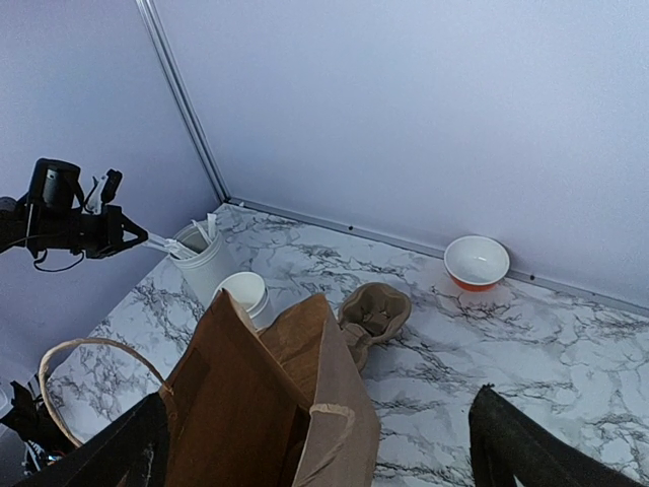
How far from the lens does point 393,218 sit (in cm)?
71.1

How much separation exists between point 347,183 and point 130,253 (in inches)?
23.07

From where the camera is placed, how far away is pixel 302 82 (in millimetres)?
611

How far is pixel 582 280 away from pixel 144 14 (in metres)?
1.125

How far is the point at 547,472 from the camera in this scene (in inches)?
2.05

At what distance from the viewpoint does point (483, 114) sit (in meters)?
0.458

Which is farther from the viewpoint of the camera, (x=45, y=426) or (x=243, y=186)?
(x=243, y=186)

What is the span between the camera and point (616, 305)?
46.1 cm

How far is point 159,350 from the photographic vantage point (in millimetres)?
634

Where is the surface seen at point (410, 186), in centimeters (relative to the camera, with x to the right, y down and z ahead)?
(17.6, -10.1, 63.1)

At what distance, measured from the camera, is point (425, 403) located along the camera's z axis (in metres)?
0.455

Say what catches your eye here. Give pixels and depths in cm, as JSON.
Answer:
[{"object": "small orange bowl", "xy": [476, 262], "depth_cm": 59.0}]

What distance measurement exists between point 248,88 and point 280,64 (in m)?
0.117

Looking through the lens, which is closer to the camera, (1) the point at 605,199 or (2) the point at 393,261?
(1) the point at 605,199

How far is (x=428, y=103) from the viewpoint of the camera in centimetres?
50.2

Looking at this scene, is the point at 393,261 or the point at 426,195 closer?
the point at 426,195

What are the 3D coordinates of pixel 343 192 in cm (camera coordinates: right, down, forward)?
(5.9, -10.3, 74.7)

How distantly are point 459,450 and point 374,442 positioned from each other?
4.77 inches
